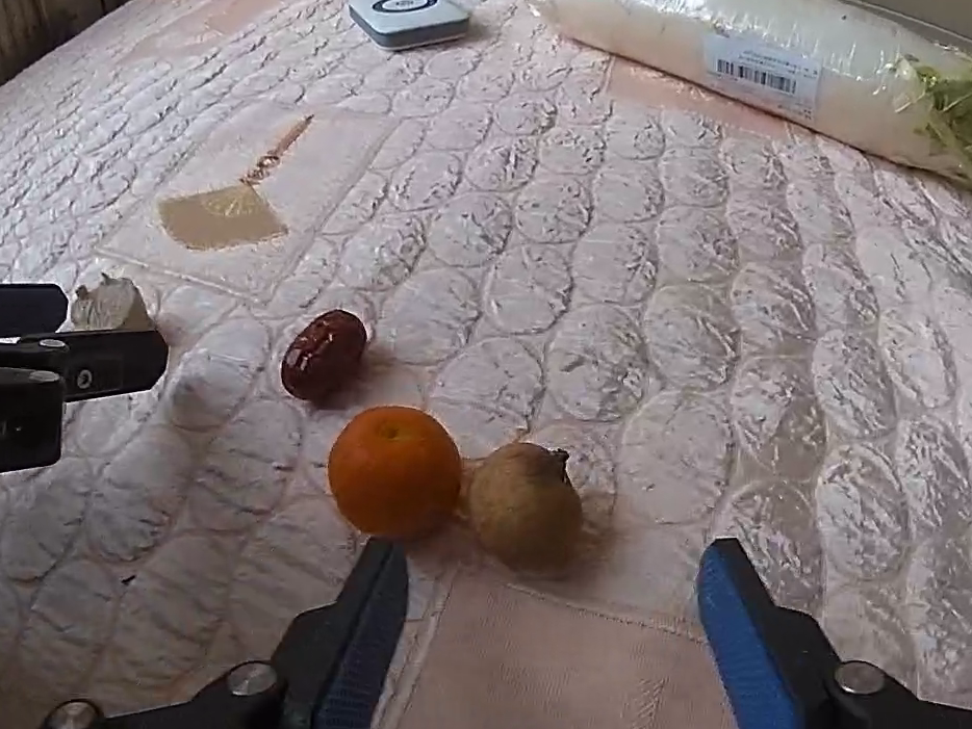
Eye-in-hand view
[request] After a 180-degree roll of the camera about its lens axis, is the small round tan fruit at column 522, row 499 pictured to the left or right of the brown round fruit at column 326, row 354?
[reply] left
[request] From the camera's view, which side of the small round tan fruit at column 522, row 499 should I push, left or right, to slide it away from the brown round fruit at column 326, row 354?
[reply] left
